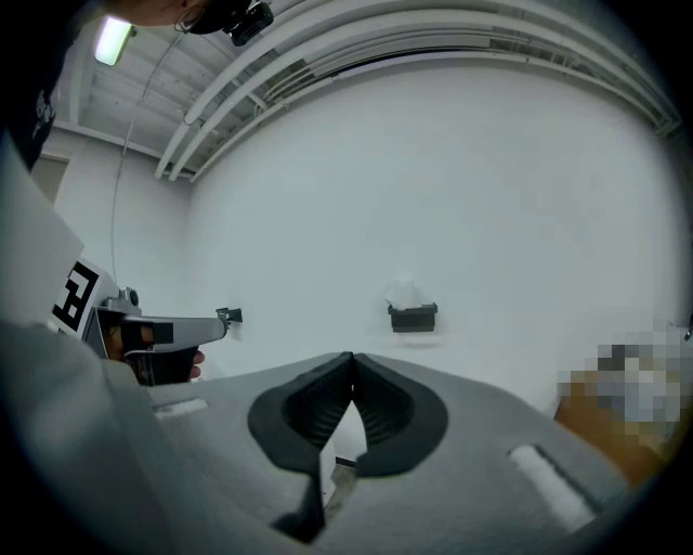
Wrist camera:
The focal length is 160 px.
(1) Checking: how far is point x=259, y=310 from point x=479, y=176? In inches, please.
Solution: 52.2 in.
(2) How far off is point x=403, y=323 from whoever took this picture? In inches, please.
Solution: 23.3 in.
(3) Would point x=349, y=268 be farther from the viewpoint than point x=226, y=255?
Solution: No.
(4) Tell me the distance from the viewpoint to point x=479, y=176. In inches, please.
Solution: 20.0 in.
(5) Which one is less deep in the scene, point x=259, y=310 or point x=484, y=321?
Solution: Point x=484, y=321.
